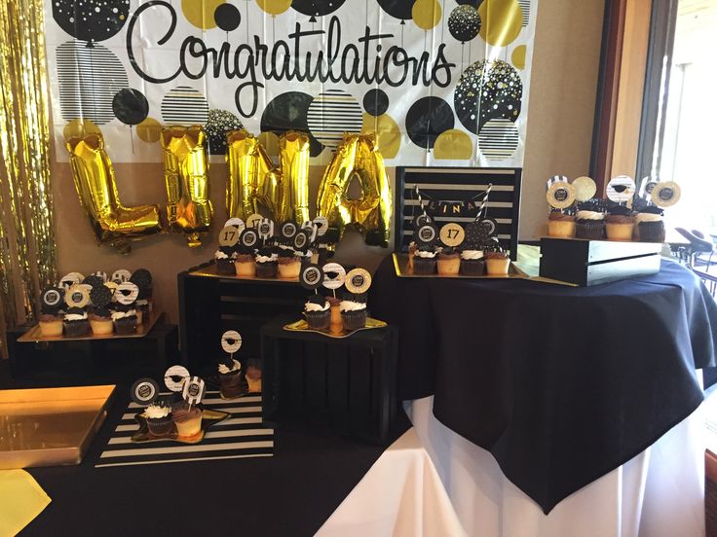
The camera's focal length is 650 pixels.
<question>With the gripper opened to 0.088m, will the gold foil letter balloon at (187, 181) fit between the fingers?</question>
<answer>No</answer>
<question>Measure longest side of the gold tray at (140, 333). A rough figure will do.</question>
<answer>0.4m, roughly.</answer>
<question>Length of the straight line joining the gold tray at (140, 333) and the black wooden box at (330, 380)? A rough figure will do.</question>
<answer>About 0.5m apart.</answer>
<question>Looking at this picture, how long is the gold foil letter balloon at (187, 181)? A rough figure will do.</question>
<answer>around 0.3m</answer>
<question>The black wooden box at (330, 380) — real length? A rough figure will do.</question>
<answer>Approximately 0.3m.</answer>
